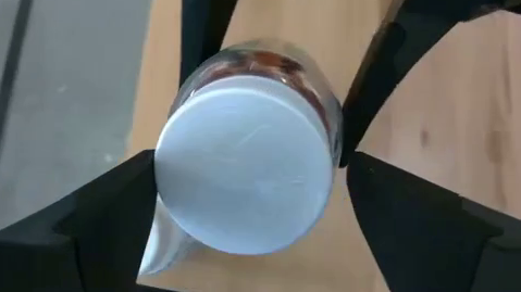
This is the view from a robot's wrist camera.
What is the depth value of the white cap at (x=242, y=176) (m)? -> approx. 0.093 m
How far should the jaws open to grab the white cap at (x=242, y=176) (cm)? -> approx. 4.7 cm
